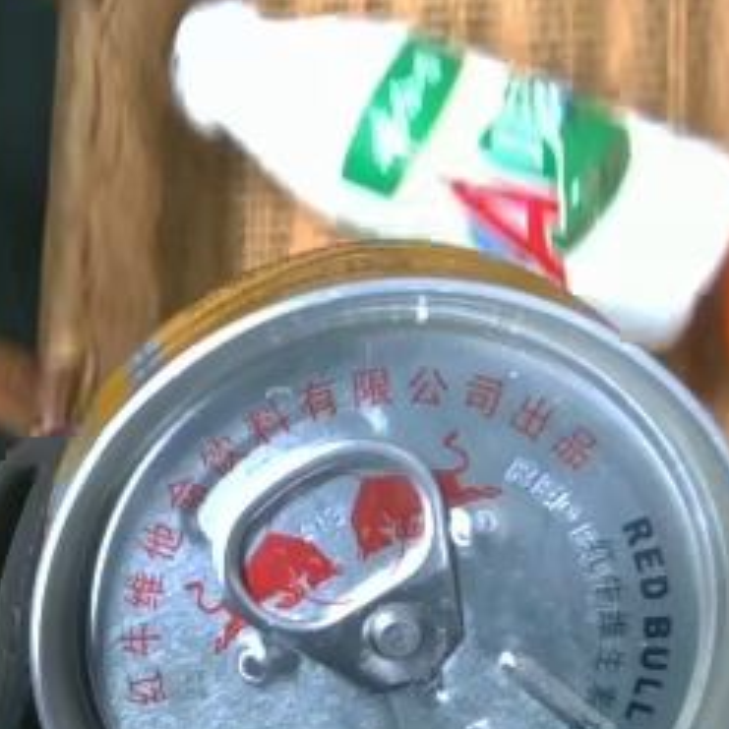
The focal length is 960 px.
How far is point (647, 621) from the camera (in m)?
0.088
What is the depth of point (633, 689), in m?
0.088
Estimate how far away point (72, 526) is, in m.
0.086
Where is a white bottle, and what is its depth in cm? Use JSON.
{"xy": [453, 166], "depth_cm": 22.5}
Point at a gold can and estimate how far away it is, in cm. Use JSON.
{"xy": [399, 621], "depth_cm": 8.6}
